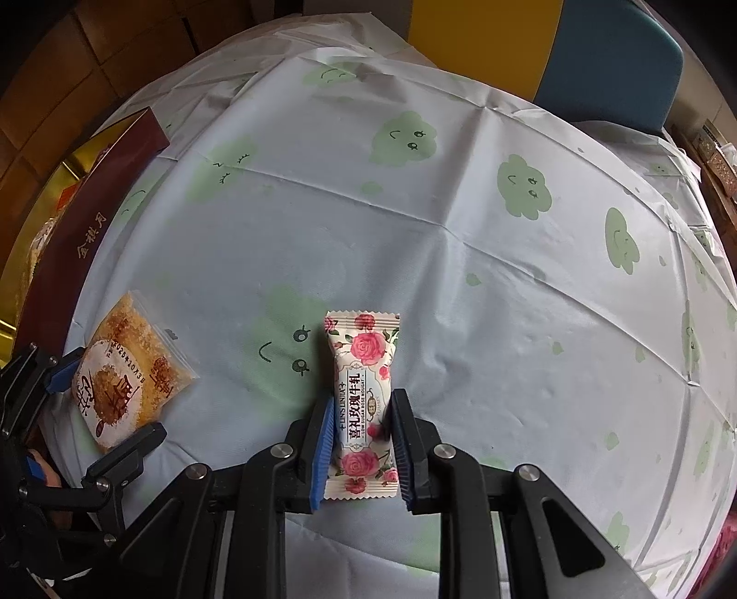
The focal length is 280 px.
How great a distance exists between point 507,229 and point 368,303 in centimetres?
9.9

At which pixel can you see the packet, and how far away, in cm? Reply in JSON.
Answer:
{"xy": [128, 364], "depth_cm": 10.7}

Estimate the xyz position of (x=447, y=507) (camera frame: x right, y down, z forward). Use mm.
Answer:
(23, 49, 61)

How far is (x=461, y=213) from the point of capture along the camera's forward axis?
15.3cm

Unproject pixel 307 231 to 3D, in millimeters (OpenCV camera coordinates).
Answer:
(-31, -51, 150)

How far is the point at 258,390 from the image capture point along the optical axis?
0.125 meters

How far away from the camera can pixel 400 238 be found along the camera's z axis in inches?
5.83

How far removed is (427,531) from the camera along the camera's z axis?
10.2 centimetres

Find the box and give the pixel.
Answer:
(92, 207)

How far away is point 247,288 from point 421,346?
0.094m

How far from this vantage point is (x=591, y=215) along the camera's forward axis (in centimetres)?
15.6

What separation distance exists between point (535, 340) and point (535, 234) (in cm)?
7.0

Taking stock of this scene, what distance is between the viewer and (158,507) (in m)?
0.047

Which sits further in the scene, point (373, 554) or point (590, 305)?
point (590, 305)

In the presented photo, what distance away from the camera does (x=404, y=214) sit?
0.501ft

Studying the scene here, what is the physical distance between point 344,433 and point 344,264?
8.3 cm

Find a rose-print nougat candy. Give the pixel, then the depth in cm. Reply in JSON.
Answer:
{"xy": [364, 350], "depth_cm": 11.9}

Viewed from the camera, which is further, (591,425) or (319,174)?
(319,174)

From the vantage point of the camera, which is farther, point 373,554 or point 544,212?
point 544,212

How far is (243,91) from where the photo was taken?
200mm
